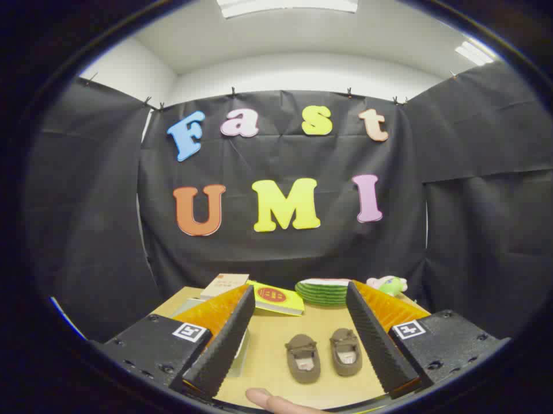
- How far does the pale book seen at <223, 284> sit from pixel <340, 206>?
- 77.6 cm
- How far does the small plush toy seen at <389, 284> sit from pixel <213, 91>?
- 183.8 cm
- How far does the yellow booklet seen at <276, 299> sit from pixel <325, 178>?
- 78.0 cm
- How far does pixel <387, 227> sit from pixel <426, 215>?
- 31.8 cm
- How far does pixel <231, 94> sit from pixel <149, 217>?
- 113.7 cm
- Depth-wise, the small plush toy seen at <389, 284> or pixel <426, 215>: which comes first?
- The small plush toy seen at <389, 284>
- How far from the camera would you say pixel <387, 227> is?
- 99.4 cm
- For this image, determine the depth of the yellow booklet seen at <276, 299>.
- 70.7 cm
